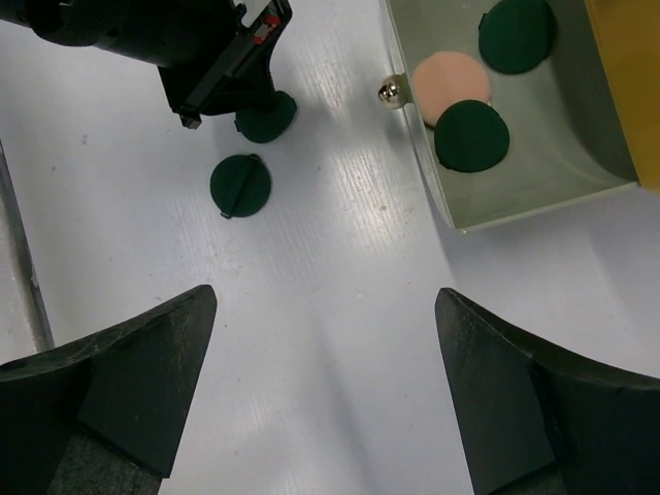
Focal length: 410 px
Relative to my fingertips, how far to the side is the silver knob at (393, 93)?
Estimate: 41 mm right.
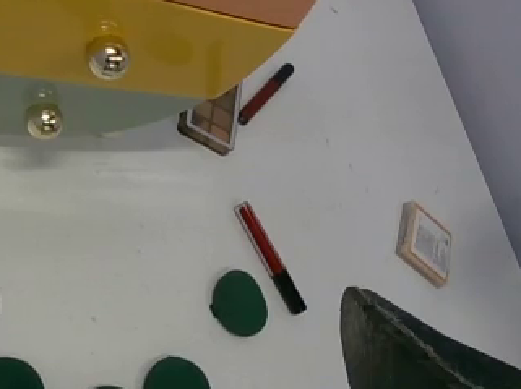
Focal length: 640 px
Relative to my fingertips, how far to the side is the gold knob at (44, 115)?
Estimate: 82 mm left.
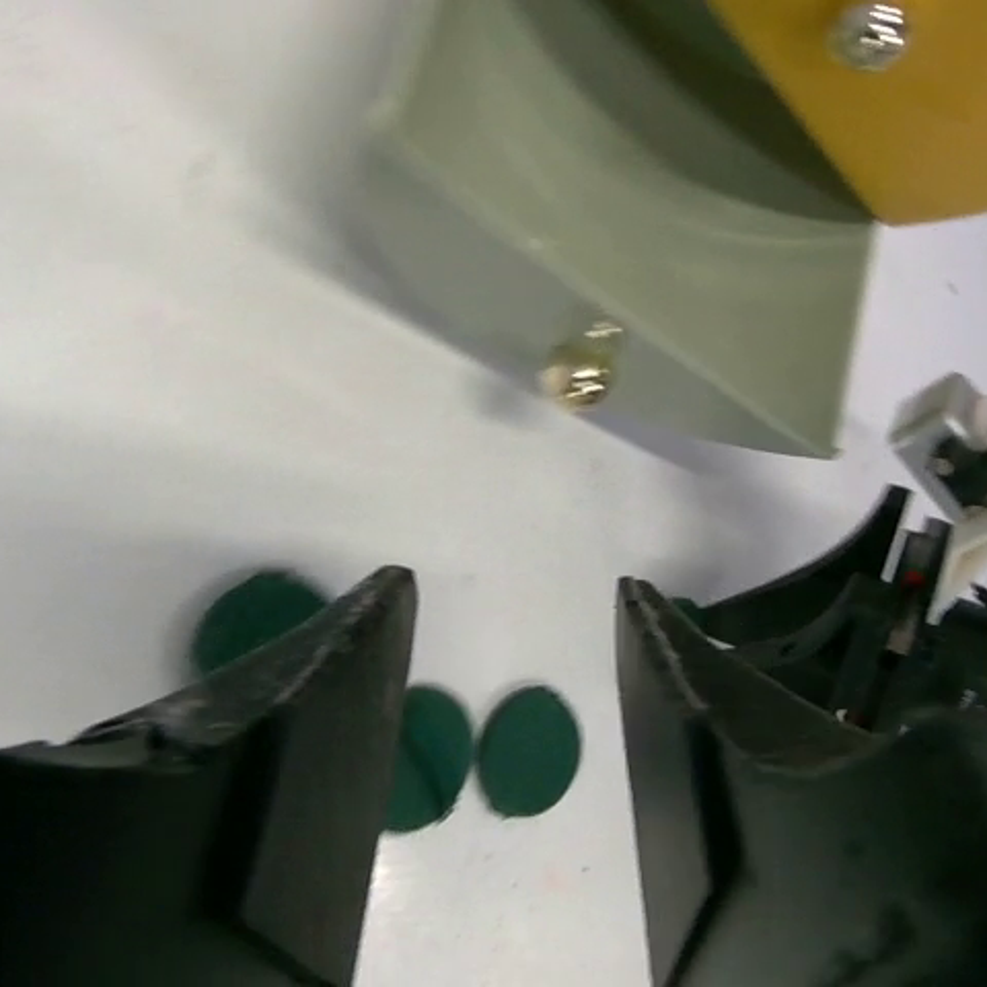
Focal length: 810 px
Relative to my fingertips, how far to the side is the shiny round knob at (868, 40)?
Estimate: 96 mm right.
